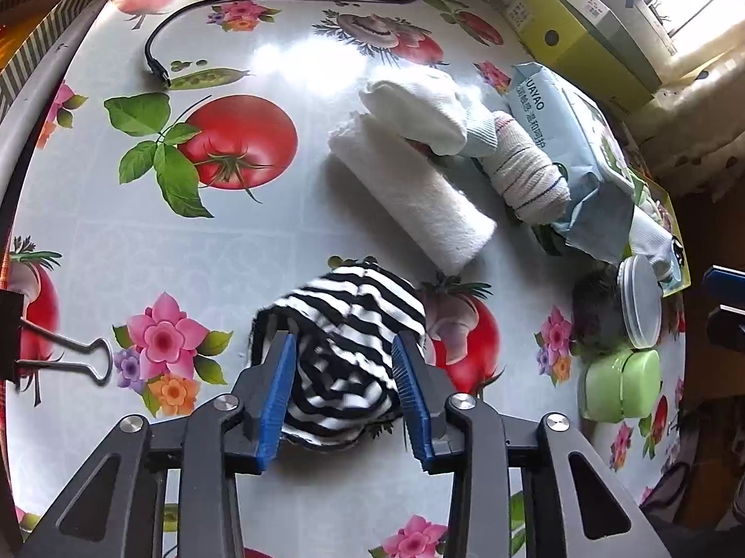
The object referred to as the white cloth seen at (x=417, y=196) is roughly 9.6 cm long.
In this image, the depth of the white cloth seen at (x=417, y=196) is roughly 16.0 cm.
